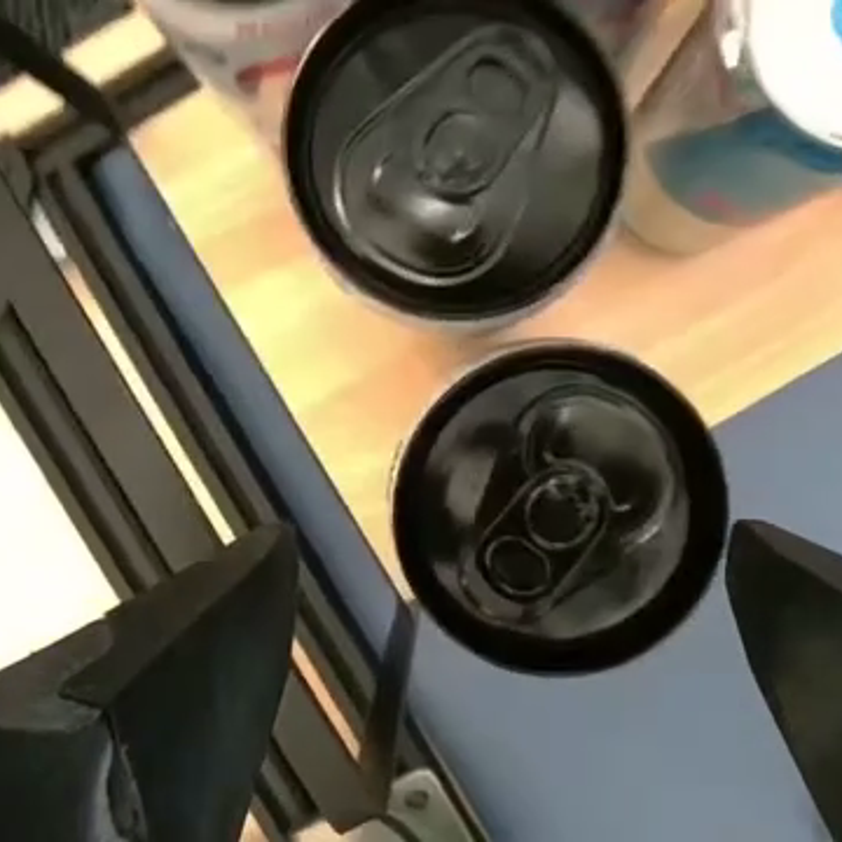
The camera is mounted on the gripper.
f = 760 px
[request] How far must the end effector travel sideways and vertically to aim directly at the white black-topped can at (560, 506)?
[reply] 0.9 centimetres right and 0.1 centimetres up
